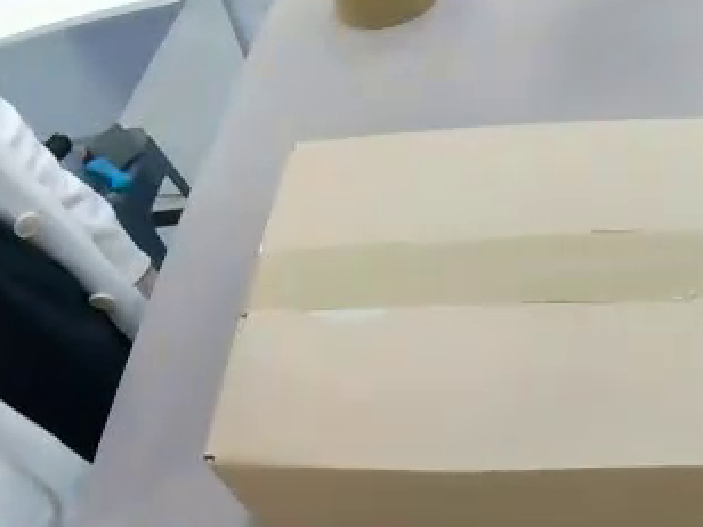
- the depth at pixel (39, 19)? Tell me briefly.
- 1132mm from the camera.
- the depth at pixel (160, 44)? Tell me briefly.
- 2807mm from the camera.
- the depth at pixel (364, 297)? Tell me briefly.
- 470mm from the camera.
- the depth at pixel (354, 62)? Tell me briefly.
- 812mm from the camera.
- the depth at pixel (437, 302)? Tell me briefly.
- 455mm from the camera.
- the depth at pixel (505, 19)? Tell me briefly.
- 808mm from the camera.
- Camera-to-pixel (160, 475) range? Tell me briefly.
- Roughly 551mm from the viewpoint.
